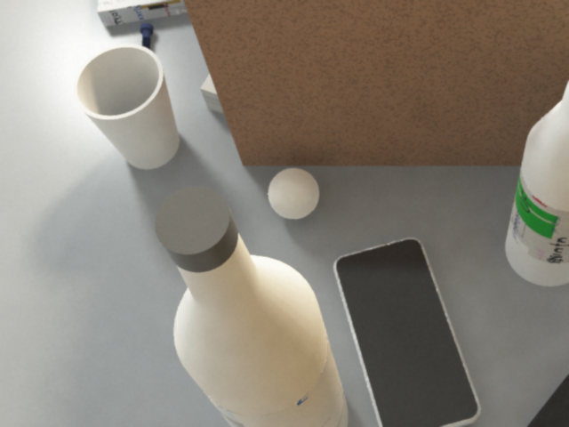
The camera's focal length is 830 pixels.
- Distance between the bottle at x=247, y=322 and point x=156, y=362 please
No need to be exact.
- 26 cm
- What's the range from the camera to the bottle at x=247, y=322? No need to be exact.
- 37 cm
- Can you estimate how far the ball at x=293, y=193 is from the phone at x=405, y=337? No need to be exact.
- 14 cm
- Estimate the true distance between point x=80, y=173 and the bolt at x=146, y=34. No need to be exact.
- 15 cm
